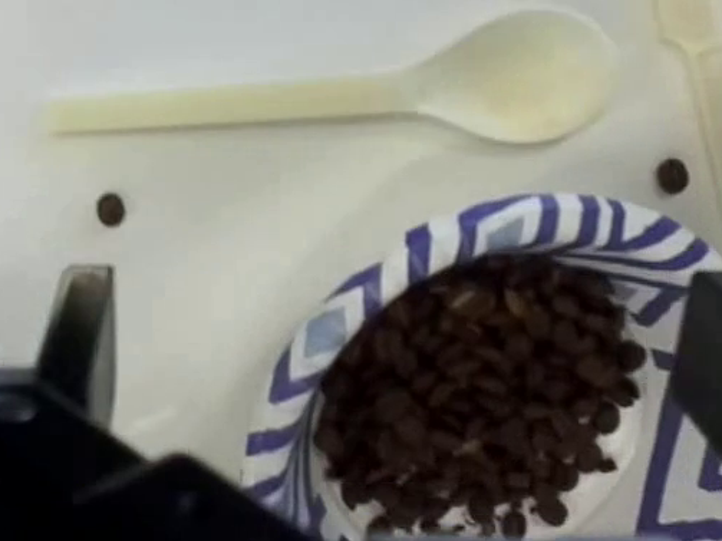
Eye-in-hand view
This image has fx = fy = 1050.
What is the depth value of the pale plastic spoon near 391,92? Use centimeters.
Answer:
26.9 centimetres
What is the depth value of the matching knife near 688,20? Use centimeters.
Answer:
29.5 centimetres
What is the depth value of the point at 26,210? Use centimeters.
Answer:
25.9 centimetres
What is the depth value of the point at 574,25? Use centimeters.
Answer:
27.8 centimetres
What is the depth value of the point at 650,419? Use centimeters.
Answer:
32.8 centimetres
What is the depth value of the point at 483,474? Use centimeters.
Answer:
31.4 centimetres
